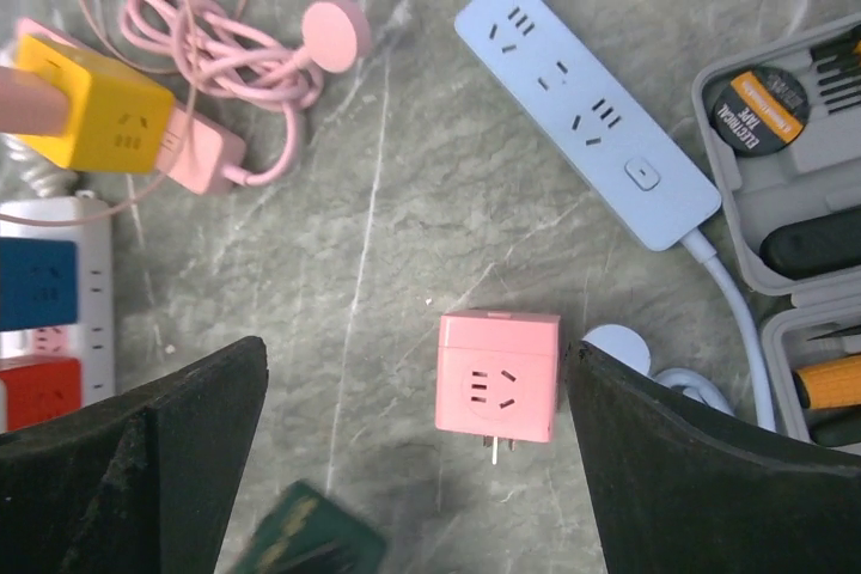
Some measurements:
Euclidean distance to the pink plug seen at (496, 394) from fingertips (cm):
11.8
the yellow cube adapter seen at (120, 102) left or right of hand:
left
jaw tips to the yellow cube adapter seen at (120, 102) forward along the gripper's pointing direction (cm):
19.6
